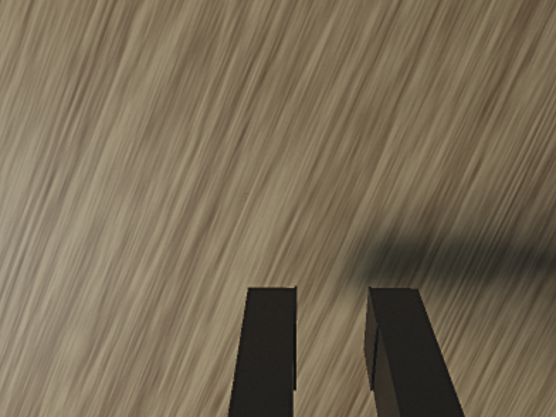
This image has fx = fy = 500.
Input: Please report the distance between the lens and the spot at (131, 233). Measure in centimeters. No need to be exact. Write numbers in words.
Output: seventeen centimetres
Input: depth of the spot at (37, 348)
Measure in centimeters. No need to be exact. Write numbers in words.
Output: eighteen centimetres
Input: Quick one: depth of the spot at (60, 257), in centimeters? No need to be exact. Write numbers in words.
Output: eighteen centimetres
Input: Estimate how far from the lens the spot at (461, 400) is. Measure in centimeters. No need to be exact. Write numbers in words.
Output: eighteen centimetres
